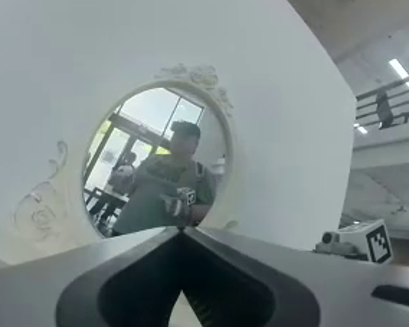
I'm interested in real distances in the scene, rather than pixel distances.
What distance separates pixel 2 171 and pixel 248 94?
860 millimetres

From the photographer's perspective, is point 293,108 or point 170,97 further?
point 293,108

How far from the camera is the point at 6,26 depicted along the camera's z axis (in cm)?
47.5

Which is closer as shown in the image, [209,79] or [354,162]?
[209,79]

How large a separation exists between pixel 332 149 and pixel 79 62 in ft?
3.665

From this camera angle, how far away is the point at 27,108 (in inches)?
20.06

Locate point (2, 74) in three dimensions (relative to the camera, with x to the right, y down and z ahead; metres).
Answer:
(-0.637, -0.252, 0.478)

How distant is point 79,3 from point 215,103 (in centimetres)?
62.2

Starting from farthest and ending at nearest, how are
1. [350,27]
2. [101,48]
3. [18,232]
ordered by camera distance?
[350,27], [101,48], [18,232]

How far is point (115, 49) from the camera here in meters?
0.609

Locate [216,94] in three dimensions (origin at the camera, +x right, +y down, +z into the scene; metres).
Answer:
(0.044, -0.233, 0.710)

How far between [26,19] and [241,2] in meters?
0.912

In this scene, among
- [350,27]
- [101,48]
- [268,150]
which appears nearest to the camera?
[101,48]

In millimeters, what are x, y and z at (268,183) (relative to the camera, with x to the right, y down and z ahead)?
(235, 78, 801)

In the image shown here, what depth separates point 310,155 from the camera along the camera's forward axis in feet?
2.977

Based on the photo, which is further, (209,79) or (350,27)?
(350,27)

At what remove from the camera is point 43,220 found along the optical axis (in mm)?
516

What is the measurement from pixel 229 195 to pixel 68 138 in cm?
52.9

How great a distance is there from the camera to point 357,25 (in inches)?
139.14

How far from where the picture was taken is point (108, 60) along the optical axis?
1.964ft

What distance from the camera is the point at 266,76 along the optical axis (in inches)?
32.99

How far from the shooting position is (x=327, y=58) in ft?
3.432

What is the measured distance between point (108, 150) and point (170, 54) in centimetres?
38.9
